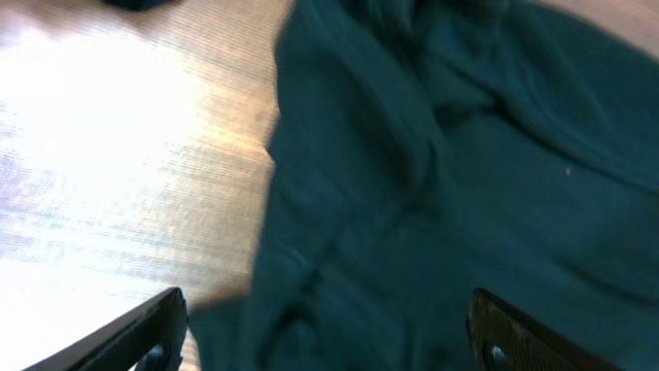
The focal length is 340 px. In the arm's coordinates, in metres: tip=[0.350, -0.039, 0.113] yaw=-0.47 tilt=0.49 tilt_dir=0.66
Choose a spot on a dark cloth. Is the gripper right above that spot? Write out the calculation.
Dark cloth: at (465, 148)
Where the gripper would land: (286, 234)
Gap right in the picture ≈ 0.132 m
Gap up in the picture ≈ 0.059 m
Picture right, in the arm's axes = (cos(yaw), sin(yaw)) = (cos(-0.47), sin(-0.47)) = (0.892, -0.453)
Picture up, in the arm's axes = (-sin(yaw), cos(yaw)) = (0.453, 0.892)
Move = gap right * picture right + gap up * picture up = 0.132 * (0.892, -0.453) + 0.059 * (0.453, 0.892) = (0.144, -0.007) m
Goal = tip + move = (0.350, -0.039) + (0.144, -0.007) = (0.494, -0.046) m
Length of the move = sqrt(0.144^2 + (-0.007)^2) = 0.144 m
Lined up (within 0.02 m)? 0.144 >= 0.02, so no
